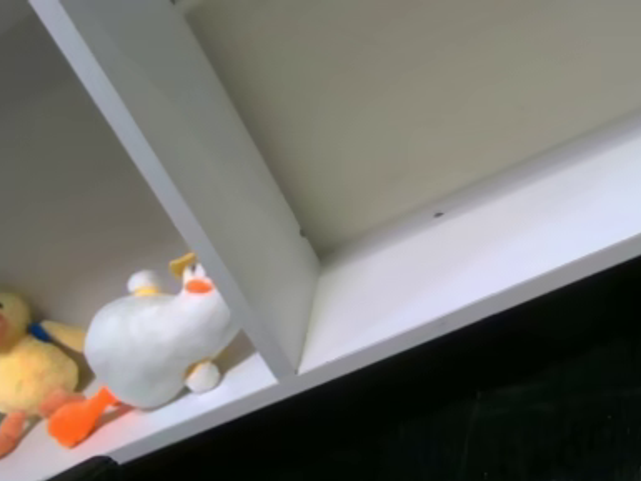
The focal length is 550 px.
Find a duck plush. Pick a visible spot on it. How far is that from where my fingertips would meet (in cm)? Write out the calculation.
Where the fingertips would meet: pixel (386, 472), depth ≈ 9.9 cm
Duck plush: pixel (24, 368), depth ≈ 45.4 cm
Ahead = object depth - fingertip depth = 45.4 - 9.9 = 35.5 cm
Right of the fingertips ≈ -30.2 cm
Down from the fingertips ≈ 2.3 cm
Straight-line distance = sqrt(ahead^2 + right^2 + down^2) = sqrt(35.5^2 + (-30.2)^2 + 2.3^2) = 46.7 cm
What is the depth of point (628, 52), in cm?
45.1
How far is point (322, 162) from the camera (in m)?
0.483
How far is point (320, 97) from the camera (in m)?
0.457
